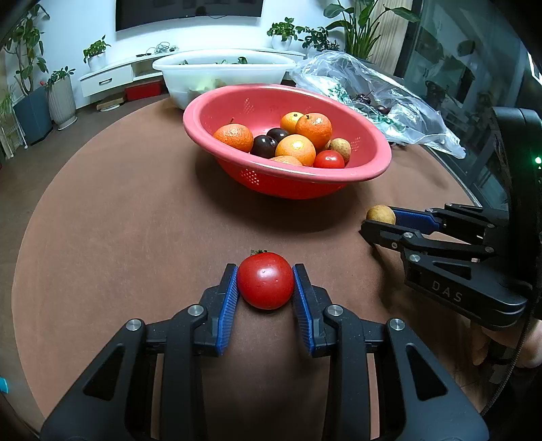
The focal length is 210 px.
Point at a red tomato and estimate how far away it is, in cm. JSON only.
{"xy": [265, 282], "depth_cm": 10.1}
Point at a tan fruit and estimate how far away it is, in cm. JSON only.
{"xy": [380, 214], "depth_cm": 15.7}
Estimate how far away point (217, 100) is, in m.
0.196
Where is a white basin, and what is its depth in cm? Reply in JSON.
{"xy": [224, 68], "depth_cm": 19.4}
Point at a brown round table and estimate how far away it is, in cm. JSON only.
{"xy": [119, 237], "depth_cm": 13.6}
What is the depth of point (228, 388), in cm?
8.6
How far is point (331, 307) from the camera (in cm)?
8.0
